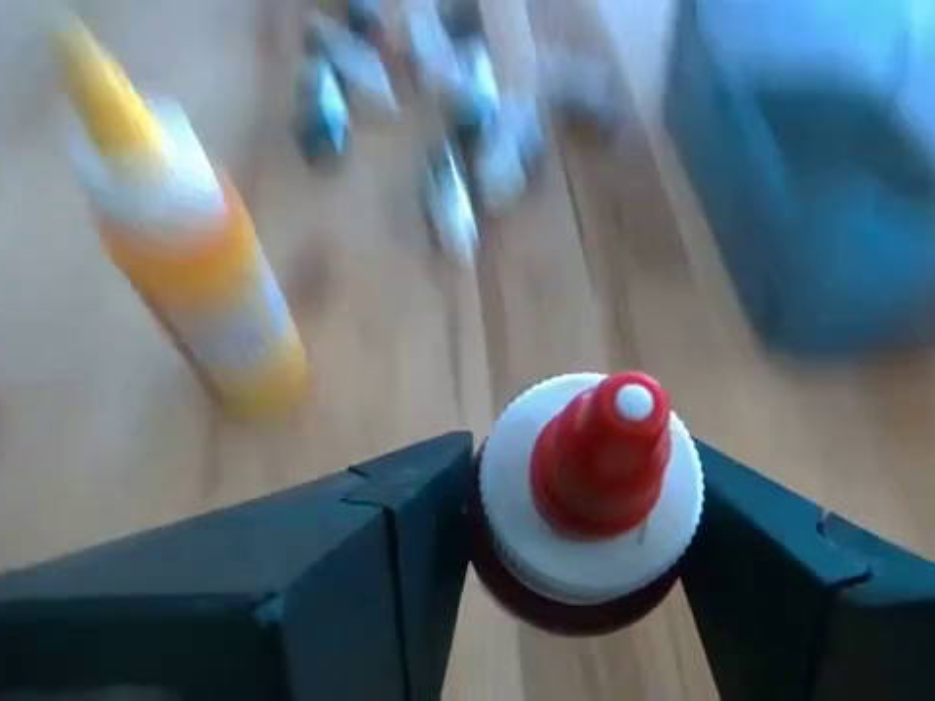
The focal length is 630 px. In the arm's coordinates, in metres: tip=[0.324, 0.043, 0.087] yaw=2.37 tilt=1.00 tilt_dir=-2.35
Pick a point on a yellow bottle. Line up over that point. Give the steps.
Yellow bottle: pixel (174, 217)
Spot straight below the gripper: (576, 457)
Offset right in the image ≈ -0.090 m
Offset up in the image ≈ 0.059 m
Image right, in the arm's axes = (cos(yaw), sin(yaw)) = (cos(2.37), sin(2.37)) = (-0.717, 0.697)
Image up, in the arm's axes = (-sin(yaw), cos(yaw)) = (-0.697, -0.717)
Move = offset right * image right + offset up * image up = -0.090 * (-0.717, 0.697) + 0.059 * (-0.697, -0.717) = (0.023, -0.105) m
Goal = tip + move = (0.324, 0.043) + (0.023, -0.105) = (0.347, -0.062) m
Length of the move = sqrt(0.023^2 + (-0.105)^2) = 0.107 m
Lined up to begin with (within 0.02 m)? 0.107 >= 0.02, so no
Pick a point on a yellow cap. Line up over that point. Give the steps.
Yellow cap: pixel (121, 125)
Spot straight below the gripper: (576, 457)
Offset right in the image ≈ -0.095 m
Offset up in the image ≈ 0.066 m
Image right, in the arm's axes = (cos(yaw), sin(yaw)) = (cos(2.37), sin(2.37)) = (-0.717, 0.697)
Image up, in the arm's axes = (-sin(yaw), cos(yaw)) = (-0.697, -0.717)
Move = offset right * image right + offset up * image up = -0.095 * (-0.717, 0.697) + 0.066 * (-0.697, -0.717) = (0.022, -0.114) m
Goal = tip + move = (0.324, 0.043) + (0.022, -0.114) = (0.346, -0.071) m
Length of the move = sqrt(0.022^2 + (-0.114)^2) = 0.116 m
Lined up to begin with (within 0.02 m)? 0.116 >= 0.02, so no
